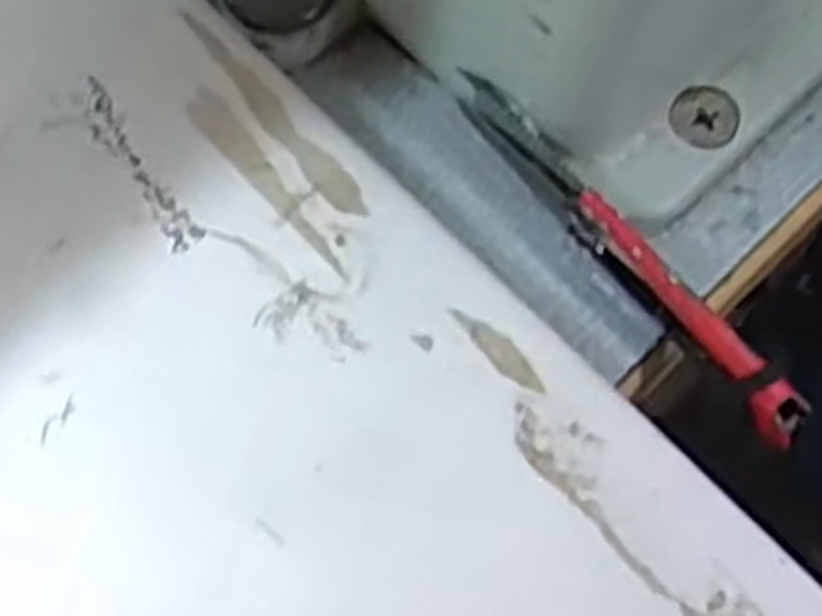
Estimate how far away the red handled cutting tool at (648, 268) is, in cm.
28.6
